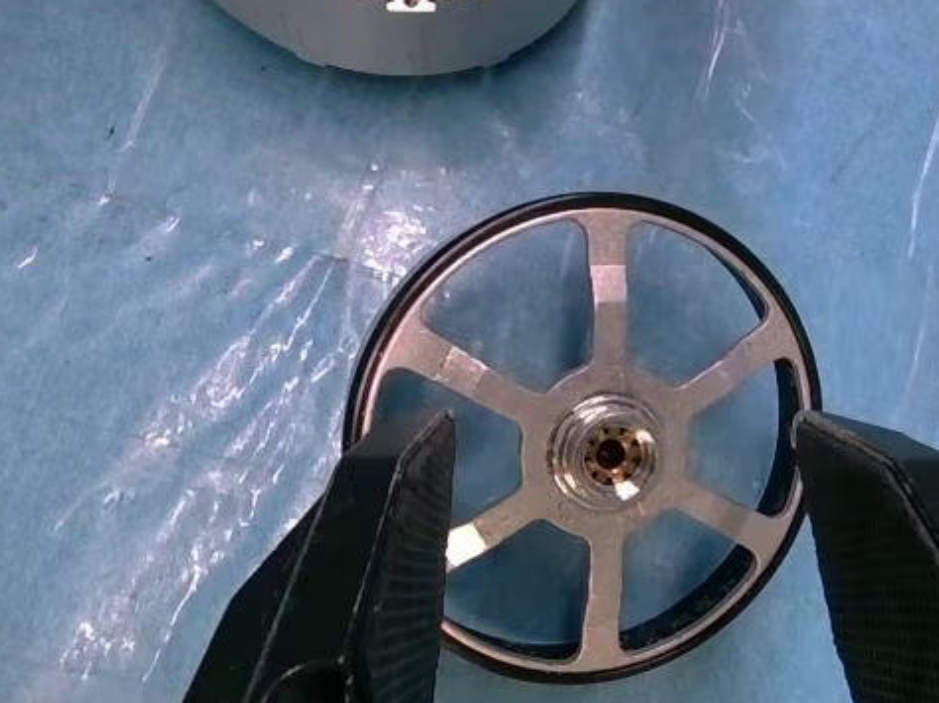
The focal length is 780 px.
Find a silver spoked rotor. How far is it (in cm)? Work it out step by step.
Location: (607, 438)
Endpoints: (493, 220), (702, 638)
Span in the image = √((702 - 493)² + (638 - 220)²) = 467 px
True span ≈ 8.1 cm
Distance = focal length · true span / span in the image = 780 · 8.1 / 467 = 13.5 cm
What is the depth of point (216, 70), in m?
0.153
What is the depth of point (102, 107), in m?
0.149
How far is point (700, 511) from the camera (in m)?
0.133
